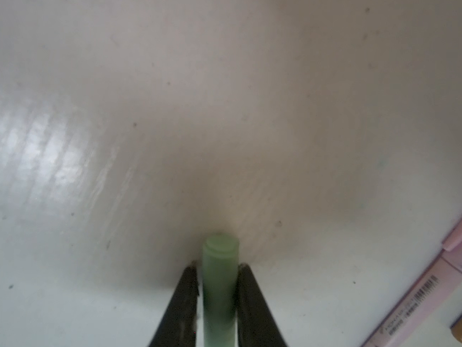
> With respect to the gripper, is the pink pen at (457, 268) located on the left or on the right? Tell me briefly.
I'm going with right.
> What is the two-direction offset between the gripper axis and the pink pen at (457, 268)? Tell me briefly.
You'd move 12.8 centimetres to the right and 2.4 centimetres down.
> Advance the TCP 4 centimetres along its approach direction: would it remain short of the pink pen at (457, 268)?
no
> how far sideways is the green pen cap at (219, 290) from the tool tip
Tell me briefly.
About 0.2 centimetres to the right.
